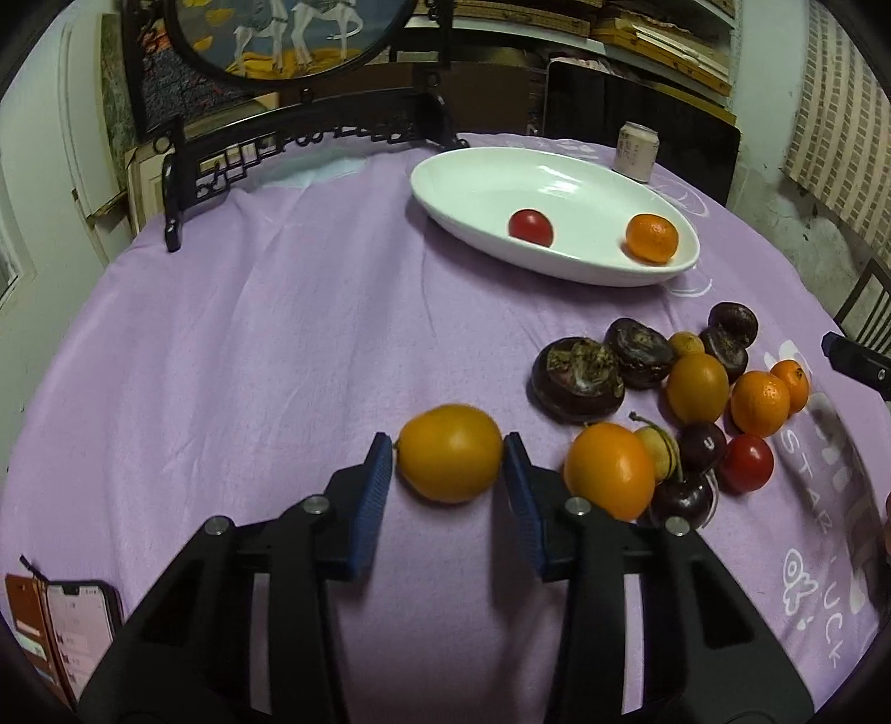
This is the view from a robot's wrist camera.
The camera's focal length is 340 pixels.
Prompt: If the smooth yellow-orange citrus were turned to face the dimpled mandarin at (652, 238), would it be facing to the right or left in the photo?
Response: right

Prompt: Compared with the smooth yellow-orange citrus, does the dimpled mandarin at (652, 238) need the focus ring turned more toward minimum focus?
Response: no

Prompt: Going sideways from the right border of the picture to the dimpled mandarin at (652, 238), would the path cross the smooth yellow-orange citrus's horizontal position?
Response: no

